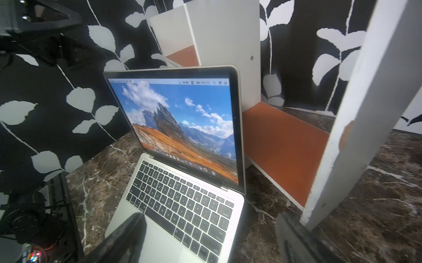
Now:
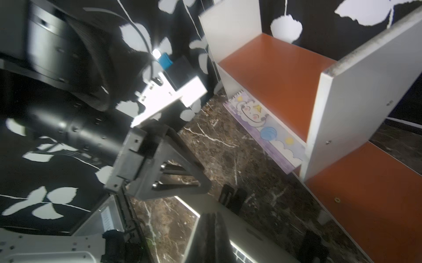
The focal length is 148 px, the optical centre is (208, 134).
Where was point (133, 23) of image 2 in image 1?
[101, 26]
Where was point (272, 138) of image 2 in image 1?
hidden
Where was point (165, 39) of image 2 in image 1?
[129, 45]
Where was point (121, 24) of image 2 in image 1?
[89, 23]
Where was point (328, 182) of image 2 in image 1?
hidden
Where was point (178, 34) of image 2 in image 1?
[140, 43]
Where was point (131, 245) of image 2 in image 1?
[56, 221]
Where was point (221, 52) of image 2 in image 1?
[166, 48]
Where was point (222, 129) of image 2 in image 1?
hidden
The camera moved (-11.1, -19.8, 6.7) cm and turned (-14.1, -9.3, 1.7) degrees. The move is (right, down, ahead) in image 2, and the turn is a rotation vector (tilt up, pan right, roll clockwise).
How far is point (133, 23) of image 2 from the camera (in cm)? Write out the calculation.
In image 1: (101, 26)
Lens distortion: small, but non-square pixels can throw off triangulation
Depth by eye ≈ 45.4 cm
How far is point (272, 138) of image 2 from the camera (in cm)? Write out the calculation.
In image 1: hidden, so can't triangulate
Depth by eye ≈ 36.1 cm
